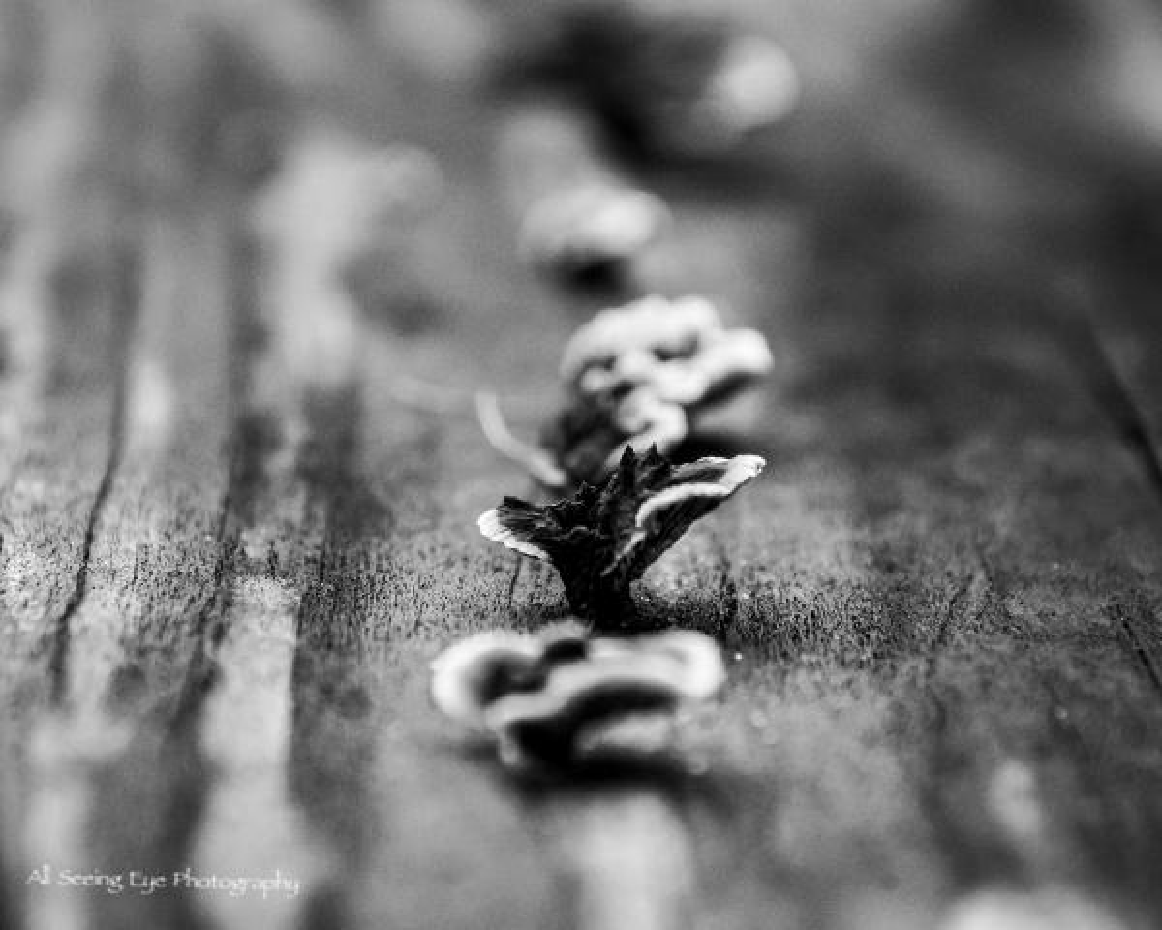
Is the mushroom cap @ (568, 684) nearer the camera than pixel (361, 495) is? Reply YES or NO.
YES
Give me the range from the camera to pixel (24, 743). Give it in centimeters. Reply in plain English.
From the viewpoint of this photo, pixel (24, 743) is 10.2 cm away.
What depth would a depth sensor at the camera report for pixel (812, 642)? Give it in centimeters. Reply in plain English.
The z-distance from the camera to pixel (812, 642) is 11.2 cm.
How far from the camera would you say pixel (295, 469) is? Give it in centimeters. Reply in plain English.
In camera coordinates, pixel (295, 469) has a depth of 12.8 cm.
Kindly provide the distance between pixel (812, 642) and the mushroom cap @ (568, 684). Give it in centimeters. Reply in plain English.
From pixel (812, 642) to the mushroom cap @ (568, 684) it is 2.0 cm.
